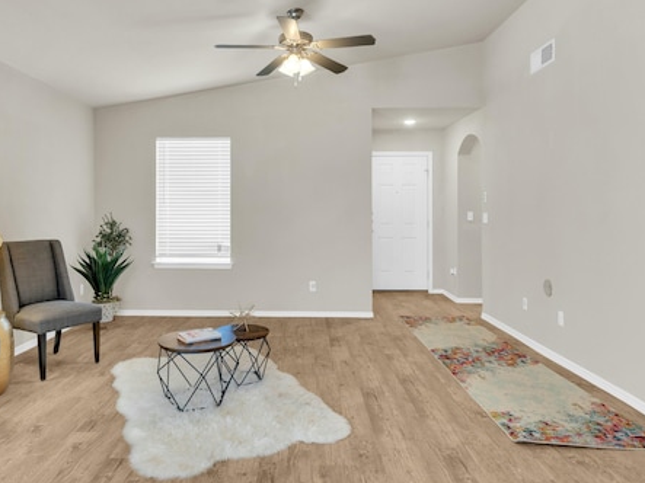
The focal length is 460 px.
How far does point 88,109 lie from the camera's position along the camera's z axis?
5345 millimetres

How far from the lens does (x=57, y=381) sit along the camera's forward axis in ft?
11.5

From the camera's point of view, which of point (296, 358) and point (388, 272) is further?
point (388, 272)

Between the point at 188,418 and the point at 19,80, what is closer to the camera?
the point at 188,418

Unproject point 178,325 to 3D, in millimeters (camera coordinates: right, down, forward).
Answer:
(-1652, 948, 5252)

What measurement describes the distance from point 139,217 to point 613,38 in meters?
4.97

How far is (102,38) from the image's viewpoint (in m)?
3.52

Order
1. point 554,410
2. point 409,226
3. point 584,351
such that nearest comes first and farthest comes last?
point 554,410 < point 584,351 < point 409,226

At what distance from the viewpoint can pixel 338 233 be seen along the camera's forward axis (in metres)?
5.64

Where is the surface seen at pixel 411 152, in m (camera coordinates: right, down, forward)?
(1.35, -1.39, 7.21)

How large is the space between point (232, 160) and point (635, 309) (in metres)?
4.18

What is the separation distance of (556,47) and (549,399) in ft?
9.26

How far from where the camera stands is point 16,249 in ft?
12.2

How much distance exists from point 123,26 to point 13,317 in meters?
2.43

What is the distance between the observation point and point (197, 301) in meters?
5.67

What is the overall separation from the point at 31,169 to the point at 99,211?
1.34m

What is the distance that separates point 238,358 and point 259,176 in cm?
256

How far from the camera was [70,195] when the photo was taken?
496 centimetres

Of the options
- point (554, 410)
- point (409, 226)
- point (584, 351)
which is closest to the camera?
point (554, 410)

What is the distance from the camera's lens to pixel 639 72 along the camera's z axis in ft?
10.1

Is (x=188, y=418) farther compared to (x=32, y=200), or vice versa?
(x=32, y=200)

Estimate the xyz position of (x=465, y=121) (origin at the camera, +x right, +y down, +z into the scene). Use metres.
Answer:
(1.87, -1.60, 6.21)

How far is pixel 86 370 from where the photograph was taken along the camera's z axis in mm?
3751
